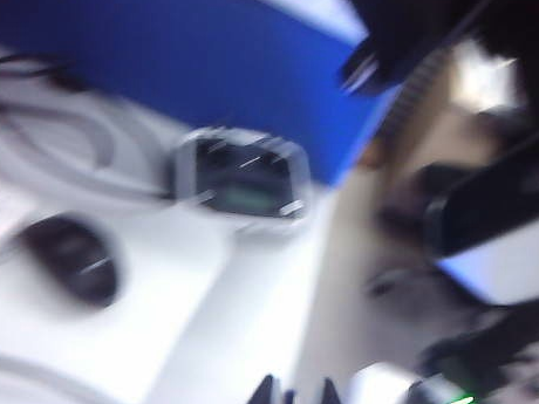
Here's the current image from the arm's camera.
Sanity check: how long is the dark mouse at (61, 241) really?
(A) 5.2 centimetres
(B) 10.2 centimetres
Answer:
B
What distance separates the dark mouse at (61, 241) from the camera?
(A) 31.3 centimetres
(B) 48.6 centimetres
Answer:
B
